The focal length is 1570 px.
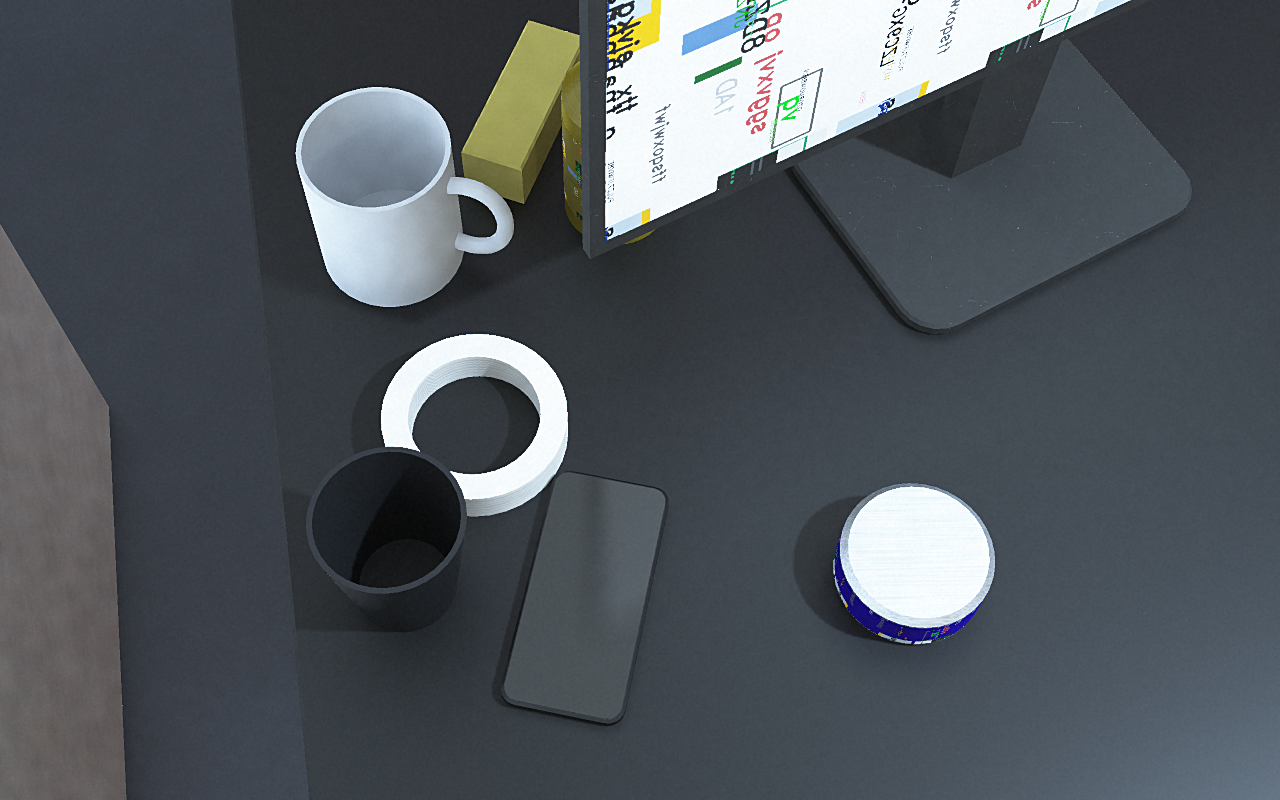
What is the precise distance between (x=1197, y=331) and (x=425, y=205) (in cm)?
47.5

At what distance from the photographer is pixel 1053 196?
3.279 feet

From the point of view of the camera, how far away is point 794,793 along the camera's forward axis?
0.829m

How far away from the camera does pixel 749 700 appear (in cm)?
85.2

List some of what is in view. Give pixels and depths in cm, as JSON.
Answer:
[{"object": "phone", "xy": [586, 599], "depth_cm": 86.8}]

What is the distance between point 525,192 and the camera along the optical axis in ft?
3.253

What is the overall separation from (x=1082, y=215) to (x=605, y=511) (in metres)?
0.363

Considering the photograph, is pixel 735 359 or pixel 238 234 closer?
pixel 735 359

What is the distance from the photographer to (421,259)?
92.7 cm

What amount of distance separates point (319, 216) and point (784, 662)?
0.363 meters

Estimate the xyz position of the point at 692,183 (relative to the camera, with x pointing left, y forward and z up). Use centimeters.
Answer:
(-2.7, 82.0, 11.3)

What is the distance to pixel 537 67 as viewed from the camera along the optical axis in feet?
3.289

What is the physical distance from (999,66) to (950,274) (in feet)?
0.448

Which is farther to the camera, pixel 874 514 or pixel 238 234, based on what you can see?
pixel 238 234

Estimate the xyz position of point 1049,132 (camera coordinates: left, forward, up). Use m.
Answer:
(-0.266, 1.023, 0.174)

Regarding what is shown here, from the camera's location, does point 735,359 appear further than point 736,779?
Yes

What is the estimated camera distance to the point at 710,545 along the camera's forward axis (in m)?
0.893

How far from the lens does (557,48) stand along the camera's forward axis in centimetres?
101.0
